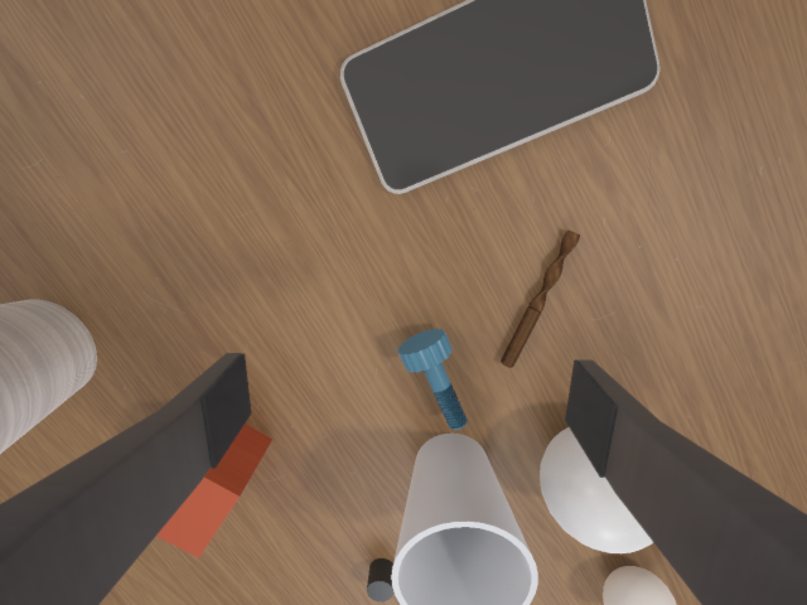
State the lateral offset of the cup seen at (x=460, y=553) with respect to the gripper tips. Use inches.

Roughly 1.2 inches right.

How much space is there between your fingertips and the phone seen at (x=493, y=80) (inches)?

roughly 6.5 inches

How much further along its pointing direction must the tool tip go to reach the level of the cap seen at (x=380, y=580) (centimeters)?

About 11.2 centimeters, forward only.

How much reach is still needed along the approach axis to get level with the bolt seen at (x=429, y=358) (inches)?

About 4.1 inches, forward only.

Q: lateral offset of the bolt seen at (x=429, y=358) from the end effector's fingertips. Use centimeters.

Just about 1.1 centimeters right.

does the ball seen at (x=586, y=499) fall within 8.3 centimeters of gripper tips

No.

